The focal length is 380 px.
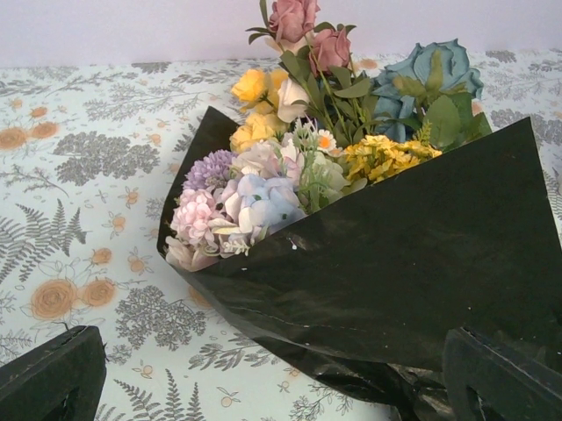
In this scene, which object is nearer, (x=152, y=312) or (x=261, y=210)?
(x=261, y=210)

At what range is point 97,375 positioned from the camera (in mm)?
91

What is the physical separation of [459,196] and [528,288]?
93mm

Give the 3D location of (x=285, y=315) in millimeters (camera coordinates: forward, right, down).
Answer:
(242, 3, 67)

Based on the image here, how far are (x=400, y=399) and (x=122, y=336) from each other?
240 mm

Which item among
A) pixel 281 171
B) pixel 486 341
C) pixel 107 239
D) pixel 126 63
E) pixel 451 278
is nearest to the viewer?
pixel 486 341

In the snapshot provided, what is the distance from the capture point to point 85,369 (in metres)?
0.09

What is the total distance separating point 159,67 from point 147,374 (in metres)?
0.44

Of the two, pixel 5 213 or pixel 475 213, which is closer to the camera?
pixel 475 213

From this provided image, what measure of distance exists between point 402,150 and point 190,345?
250mm

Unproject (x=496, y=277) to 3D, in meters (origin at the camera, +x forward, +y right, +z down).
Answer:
(0.237, 0.133, 0.041)

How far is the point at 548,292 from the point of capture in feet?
0.81

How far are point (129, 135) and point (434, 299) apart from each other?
0.41 metres

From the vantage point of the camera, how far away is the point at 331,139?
318mm

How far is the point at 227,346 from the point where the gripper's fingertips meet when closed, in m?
0.27

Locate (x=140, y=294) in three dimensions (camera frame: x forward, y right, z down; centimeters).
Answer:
(36.0, -13.5, 8.0)

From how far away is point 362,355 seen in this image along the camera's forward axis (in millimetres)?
262

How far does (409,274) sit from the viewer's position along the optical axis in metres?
0.23

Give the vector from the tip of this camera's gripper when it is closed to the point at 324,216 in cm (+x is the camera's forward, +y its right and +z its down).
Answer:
(11.6, 2.5, -3.1)

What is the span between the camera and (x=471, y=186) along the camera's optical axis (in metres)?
0.20

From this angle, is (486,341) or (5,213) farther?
(5,213)

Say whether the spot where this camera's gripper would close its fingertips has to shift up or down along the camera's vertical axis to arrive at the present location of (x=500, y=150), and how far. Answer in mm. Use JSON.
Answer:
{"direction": "up", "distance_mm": 64}

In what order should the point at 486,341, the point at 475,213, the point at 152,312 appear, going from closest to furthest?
the point at 486,341, the point at 475,213, the point at 152,312

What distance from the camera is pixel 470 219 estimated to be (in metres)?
0.21

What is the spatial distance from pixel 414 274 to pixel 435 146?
18.2cm

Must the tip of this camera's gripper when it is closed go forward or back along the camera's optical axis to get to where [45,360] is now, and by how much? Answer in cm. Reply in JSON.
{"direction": "back", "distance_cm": 2.5}

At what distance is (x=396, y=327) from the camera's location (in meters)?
0.25
